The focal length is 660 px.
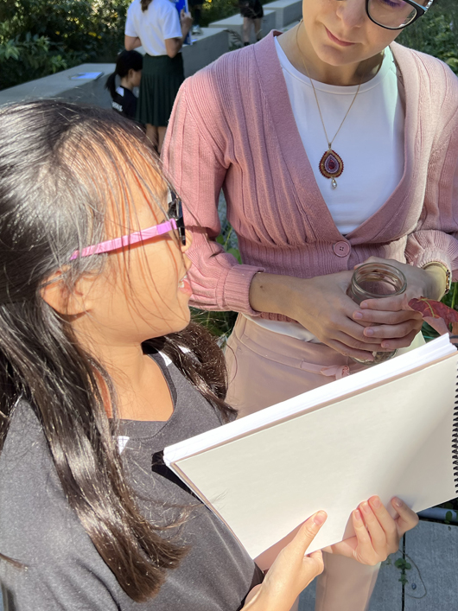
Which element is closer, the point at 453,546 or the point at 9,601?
the point at 9,601

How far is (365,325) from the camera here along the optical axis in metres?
1.31

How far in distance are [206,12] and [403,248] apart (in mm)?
14907

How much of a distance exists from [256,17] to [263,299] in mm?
12278

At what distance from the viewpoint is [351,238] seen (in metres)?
1.47

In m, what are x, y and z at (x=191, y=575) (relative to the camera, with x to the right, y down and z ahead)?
(-0.06, 0.43, 1.09)

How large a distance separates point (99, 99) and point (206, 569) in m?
7.52

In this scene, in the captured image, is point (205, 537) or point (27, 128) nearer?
point (27, 128)

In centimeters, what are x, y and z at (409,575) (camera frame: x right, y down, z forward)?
(63, 94, 233)

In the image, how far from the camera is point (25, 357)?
95cm

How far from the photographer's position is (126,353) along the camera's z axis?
108 cm

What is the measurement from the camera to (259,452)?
2.89 feet

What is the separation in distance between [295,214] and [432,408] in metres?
0.59

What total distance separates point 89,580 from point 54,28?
976 centimetres

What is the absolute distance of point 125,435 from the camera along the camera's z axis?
40.9 inches

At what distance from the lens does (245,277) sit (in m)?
1.48

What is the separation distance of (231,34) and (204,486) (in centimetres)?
1305

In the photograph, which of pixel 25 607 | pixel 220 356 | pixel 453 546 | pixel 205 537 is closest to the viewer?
pixel 25 607

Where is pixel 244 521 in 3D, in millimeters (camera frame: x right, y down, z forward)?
(25, 323, 1007)

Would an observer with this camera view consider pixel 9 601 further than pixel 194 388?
No

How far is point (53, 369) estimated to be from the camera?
965 millimetres

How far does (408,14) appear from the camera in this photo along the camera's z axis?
1306mm

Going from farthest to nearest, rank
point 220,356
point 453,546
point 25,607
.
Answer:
1. point 453,546
2. point 220,356
3. point 25,607
